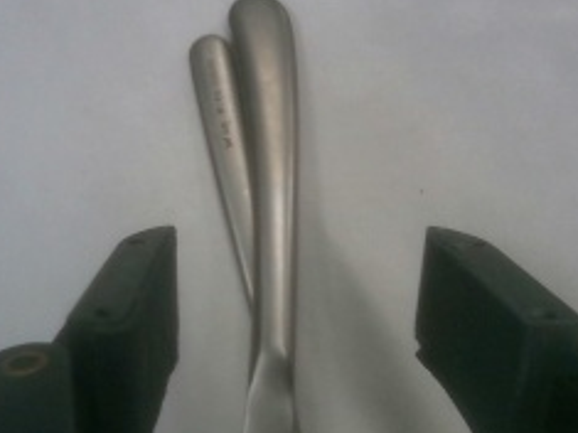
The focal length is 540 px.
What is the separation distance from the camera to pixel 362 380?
0.141 m

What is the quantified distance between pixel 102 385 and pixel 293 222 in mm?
89

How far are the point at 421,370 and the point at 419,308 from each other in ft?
0.143

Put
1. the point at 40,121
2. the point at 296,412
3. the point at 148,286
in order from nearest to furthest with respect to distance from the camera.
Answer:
the point at 148,286
the point at 296,412
the point at 40,121

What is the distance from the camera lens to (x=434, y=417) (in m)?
0.138

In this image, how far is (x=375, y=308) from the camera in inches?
5.70

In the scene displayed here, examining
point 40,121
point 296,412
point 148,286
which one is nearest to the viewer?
point 148,286

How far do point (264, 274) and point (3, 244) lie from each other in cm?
8.0

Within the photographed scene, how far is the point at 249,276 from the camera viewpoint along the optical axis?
148 mm

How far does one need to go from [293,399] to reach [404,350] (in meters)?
0.032

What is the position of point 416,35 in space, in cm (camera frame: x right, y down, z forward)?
(3.7, -5.3, 16.1)

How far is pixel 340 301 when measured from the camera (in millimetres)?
146

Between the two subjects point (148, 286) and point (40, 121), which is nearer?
point (148, 286)

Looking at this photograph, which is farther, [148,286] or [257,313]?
[257,313]

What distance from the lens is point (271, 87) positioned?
0.157 m

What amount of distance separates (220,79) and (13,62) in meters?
0.070

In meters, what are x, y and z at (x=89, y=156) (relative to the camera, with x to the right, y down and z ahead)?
(-0.061, -0.018, 0.159)

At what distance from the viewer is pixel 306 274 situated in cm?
14.8

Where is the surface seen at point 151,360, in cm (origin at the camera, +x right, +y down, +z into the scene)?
(-2.1, 2.2, 7.9)

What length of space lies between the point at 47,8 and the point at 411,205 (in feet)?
0.435

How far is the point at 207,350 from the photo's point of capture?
5.71 inches

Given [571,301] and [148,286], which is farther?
[571,301]

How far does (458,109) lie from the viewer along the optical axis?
15.5 centimetres
